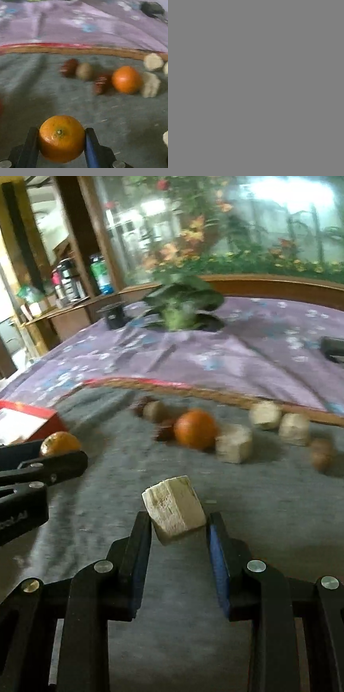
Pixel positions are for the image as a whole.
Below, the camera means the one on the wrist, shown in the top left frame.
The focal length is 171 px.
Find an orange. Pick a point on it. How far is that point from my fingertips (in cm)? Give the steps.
Where the fingertips would meet: at (60, 137), depth: about 13.1 cm
Orange: at (61, 143), depth: about 10.3 cm
Ahead = object depth - fingertip depth = 10.3 - 13.1 = -2.8 cm
Right of the fingertips: about 0.1 cm
Down from the fingertips: about -0.3 cm
Straight-line distance = sqrt(ahead^2 + right^2 + down^2) = sqrt((-2.8)^2 + 0.1^2 + (-0.3)^2) = 2.8 cm
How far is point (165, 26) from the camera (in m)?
0.31
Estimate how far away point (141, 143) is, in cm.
16.5
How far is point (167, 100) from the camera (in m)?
0.19
